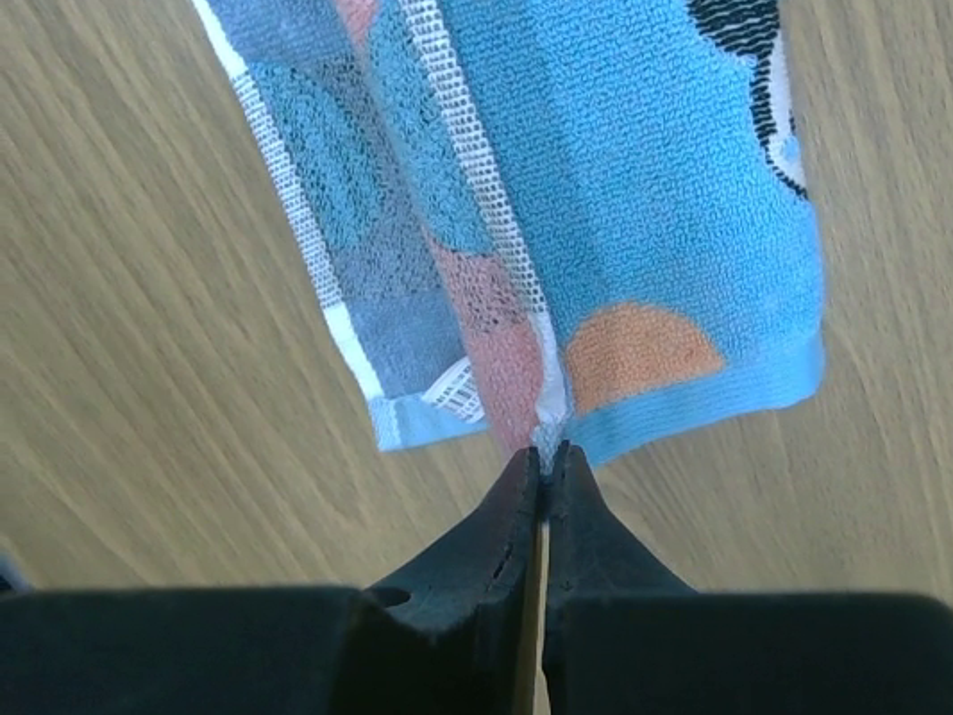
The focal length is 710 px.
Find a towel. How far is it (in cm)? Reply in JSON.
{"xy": [526, 138], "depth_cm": 15.2}
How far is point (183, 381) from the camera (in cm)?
19.9
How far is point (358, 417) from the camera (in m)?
0.205
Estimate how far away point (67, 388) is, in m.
0.200
